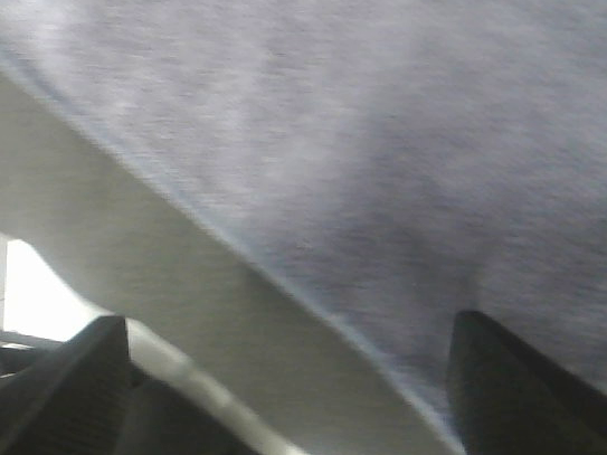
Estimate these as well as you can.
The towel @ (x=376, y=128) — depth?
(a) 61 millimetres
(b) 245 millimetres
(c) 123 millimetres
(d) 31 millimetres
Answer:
(c) 123 millimetres
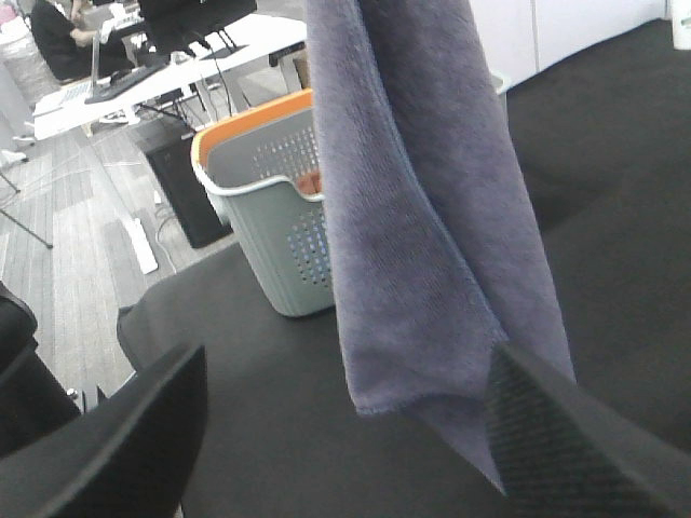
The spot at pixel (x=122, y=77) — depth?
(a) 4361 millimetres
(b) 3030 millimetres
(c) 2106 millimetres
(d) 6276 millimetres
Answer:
(c) 2106 millimetres
